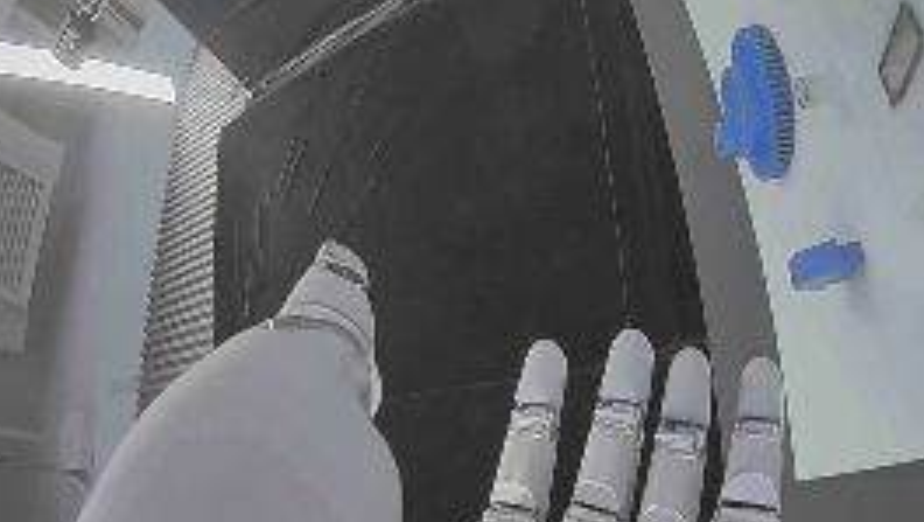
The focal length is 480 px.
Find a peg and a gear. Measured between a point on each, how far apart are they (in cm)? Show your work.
Peg: pixel (824, 268), depth ~ 11.8 cm
Gear: pixel (754, 106), depth ~ 16.8 cm
Gap across the image ~ 6.6 cm
Depth gap = 16.8 - 11.8 = 5.0 cm
Distance = sqrt(gap across the image**2 + depth gap**2) = sqrt(6.6**2 + 5.0**2) = 8.3 cm
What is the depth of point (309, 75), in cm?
148.9
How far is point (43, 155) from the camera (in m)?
2.027
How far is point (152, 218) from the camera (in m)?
2.102
